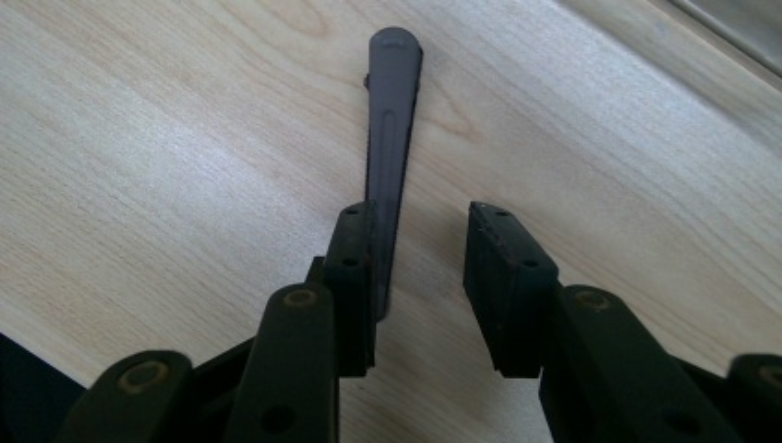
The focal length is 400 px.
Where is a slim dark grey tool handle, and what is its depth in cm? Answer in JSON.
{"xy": [395, 50], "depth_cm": 9.6}
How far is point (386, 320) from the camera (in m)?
0.119
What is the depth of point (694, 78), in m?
0.103
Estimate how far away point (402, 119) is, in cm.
10.3
